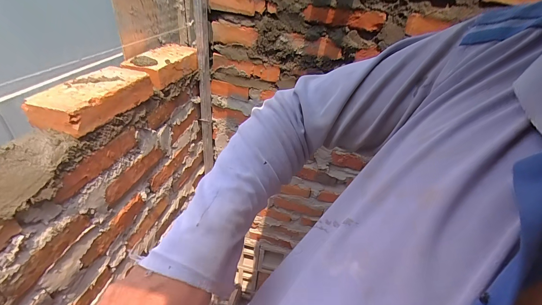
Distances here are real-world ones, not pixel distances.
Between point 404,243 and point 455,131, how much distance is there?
78mm

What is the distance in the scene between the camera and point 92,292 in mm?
508

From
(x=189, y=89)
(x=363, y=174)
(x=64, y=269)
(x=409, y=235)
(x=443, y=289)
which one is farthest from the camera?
(x=189, y=89)

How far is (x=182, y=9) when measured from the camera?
0.645 metres

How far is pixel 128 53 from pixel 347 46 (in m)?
0.504

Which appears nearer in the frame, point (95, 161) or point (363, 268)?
point (363, 268)

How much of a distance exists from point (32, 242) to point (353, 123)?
0.453m

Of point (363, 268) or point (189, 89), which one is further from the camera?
point (189, 89)

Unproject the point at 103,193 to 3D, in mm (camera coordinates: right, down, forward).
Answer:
(-301, 74, 480)

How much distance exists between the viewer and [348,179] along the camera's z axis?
84.7 cm

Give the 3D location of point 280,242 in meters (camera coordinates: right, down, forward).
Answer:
(0.037, 0.364, 1.083)

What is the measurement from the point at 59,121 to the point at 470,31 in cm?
50.3

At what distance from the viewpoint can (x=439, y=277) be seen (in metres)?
0.142

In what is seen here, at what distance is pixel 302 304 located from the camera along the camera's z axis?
0.696ft

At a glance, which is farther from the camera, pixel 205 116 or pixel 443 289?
pixel 205 116

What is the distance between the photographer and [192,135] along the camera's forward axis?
30.64 inches

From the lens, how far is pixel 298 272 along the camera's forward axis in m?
0.240

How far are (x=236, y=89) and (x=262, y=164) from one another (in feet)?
1.689

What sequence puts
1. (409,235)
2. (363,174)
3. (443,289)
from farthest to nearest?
(363,174) → (409,235) → (443,289)

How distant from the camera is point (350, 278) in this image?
18.7 centimetres

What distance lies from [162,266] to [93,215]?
1.152 feet

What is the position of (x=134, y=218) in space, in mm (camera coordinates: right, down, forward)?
(-302, 145, 588)

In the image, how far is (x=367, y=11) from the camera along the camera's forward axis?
0.620 meters
